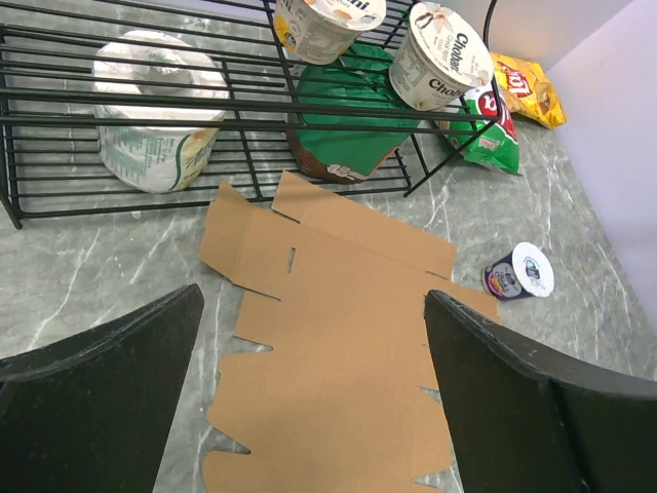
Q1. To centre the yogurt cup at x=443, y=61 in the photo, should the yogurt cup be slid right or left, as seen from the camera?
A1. left

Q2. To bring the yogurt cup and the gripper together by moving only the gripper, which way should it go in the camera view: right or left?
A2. right

